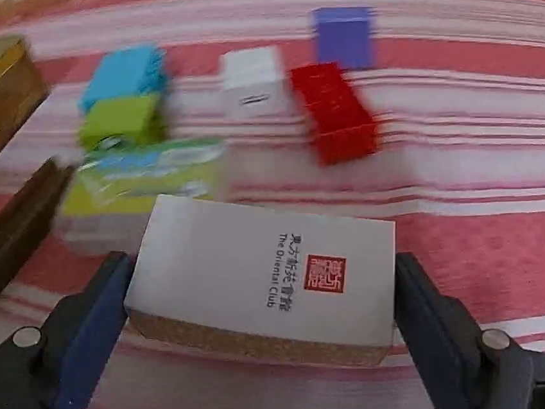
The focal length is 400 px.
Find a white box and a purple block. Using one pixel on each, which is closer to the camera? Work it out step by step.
White box: pixel (234, 278), depth ~ 10.5 cm
Purple block: pixel (341, 29), depth ~ 24.1 cm
Comparison: 10.5 < 24.1
Answer: white box
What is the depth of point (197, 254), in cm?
11.0
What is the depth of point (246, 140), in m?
0.219
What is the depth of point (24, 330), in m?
0.069
